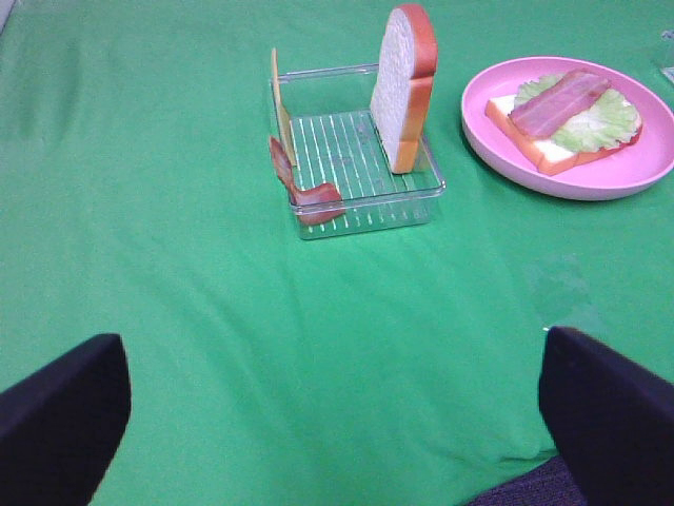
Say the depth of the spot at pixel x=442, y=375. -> ~383 mm
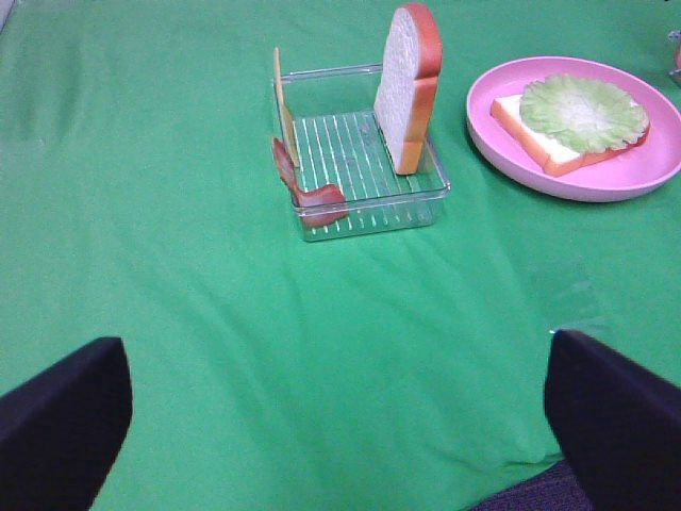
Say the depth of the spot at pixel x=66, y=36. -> ~687 mm
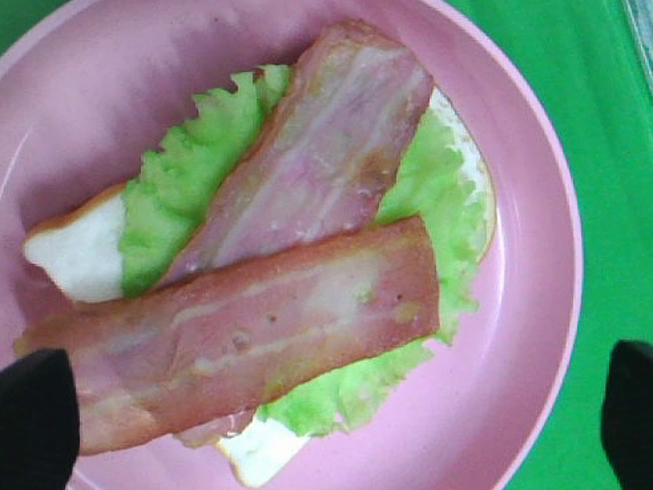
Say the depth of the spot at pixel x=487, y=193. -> ~222 mm
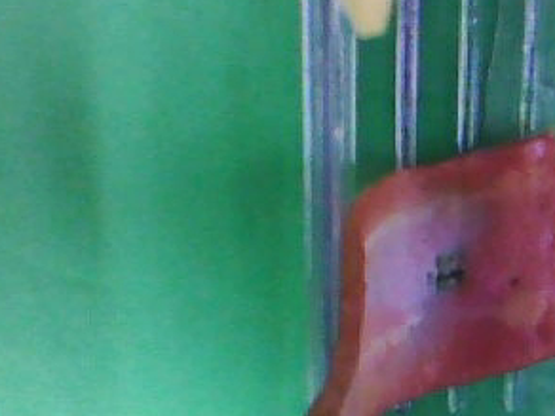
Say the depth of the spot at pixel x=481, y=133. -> ~164 mm
